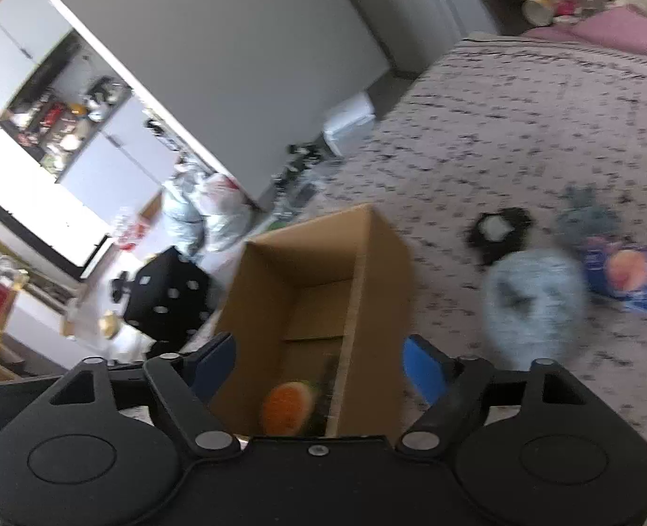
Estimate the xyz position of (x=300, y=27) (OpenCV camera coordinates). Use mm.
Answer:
(-88, -942, 1186)

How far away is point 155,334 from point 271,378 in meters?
1.046

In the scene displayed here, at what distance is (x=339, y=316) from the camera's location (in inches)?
13.88

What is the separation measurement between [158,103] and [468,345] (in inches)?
48.42

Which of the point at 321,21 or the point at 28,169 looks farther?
the point at 28,169

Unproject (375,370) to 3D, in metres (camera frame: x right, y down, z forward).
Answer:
(0.035, 0.073, 0.231)

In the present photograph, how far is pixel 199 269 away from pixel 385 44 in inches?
50.14

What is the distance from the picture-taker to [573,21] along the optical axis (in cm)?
40.5

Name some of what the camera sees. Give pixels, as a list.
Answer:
- blue packet (625,276)

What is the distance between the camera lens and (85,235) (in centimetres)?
246.3

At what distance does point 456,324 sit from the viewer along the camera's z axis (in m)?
0.282

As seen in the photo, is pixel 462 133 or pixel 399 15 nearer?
pixel 462 133

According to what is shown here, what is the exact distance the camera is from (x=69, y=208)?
7.554 feet

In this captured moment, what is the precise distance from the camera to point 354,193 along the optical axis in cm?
44.7

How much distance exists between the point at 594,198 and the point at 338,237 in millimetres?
250

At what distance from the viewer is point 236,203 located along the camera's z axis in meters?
1.386

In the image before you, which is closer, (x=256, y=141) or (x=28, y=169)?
(x=256, y=141)

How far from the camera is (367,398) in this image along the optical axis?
8.51 inches
